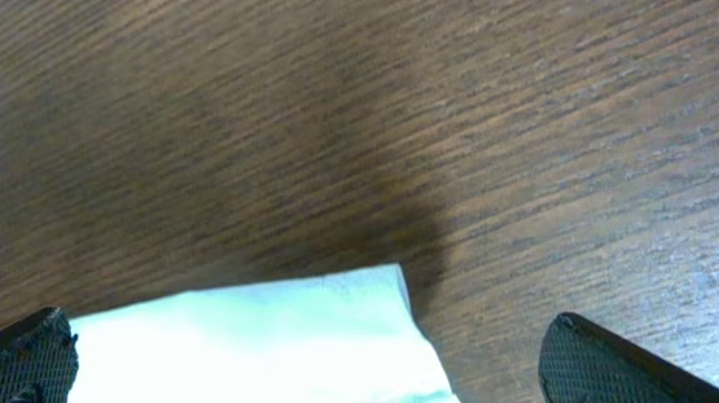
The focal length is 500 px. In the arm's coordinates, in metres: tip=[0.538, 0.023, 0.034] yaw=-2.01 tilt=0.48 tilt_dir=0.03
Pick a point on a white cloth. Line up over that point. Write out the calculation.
White cloth: at (293, 354)
Spot straight below the gripper: (341, 283)
Error right in the image: about -0.013 m
Error up in the image: about -0.022 m
Image right, in the arm's axes = (cos(yaw), sin(yaw)) = (cos(-2.01), sin(-2.01)) = (-0.425, -0.905)
Image up, in the arm's axes = (-sin(yaw), cos(yaw)) = (0.905, -0.425)
Move = error right * image right + error up * image up = -0.013 * (-0.425, -0.905) + (-0.022) * (0.905, -0.425) = (-0.014, 0.021) m
New position = tip + move = (0.538, 0.023) + (-0.014, 0.021) = (0.524, 0.044) m
Length of the move = sqrt((-0.014)^2 + 0.021^2) = 0.025 m
Lined up already (within 0.02 m)? 0.025 >= 0.02, so no
